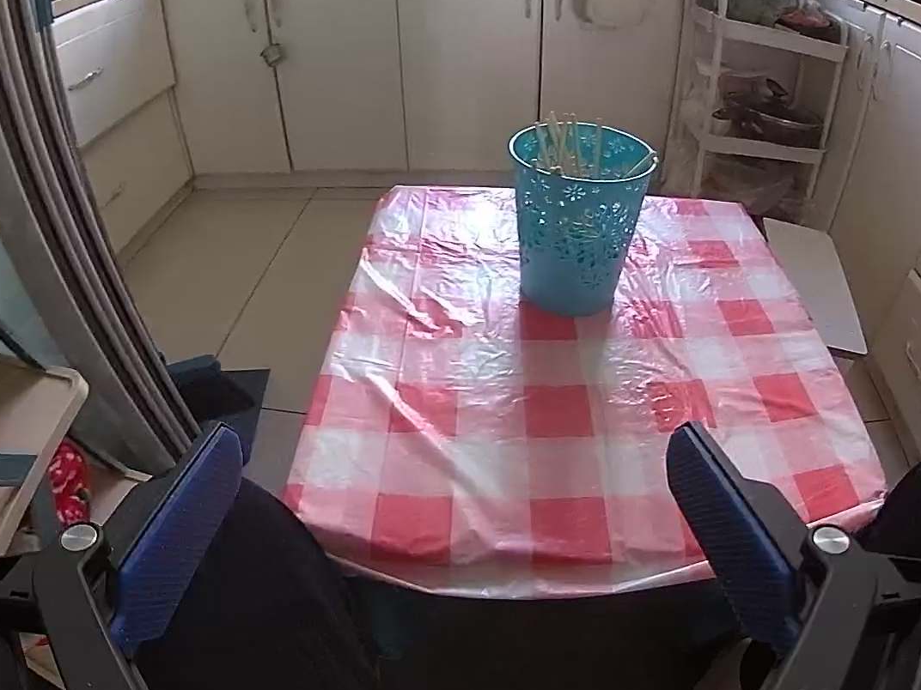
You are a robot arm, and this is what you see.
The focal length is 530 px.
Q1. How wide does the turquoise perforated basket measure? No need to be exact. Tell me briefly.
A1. 12 centimeters

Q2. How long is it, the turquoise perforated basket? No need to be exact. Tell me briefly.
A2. Maybe 21 centimeters.

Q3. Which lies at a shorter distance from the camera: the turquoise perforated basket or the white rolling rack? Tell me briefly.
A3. The turquoise perforated basket is the nearer one.

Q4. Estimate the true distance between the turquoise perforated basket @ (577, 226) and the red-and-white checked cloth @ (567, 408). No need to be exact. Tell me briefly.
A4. About 17 centimeters, straight-line.

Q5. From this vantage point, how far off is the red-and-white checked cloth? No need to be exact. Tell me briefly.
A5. Somewhere near 46 centimeters.

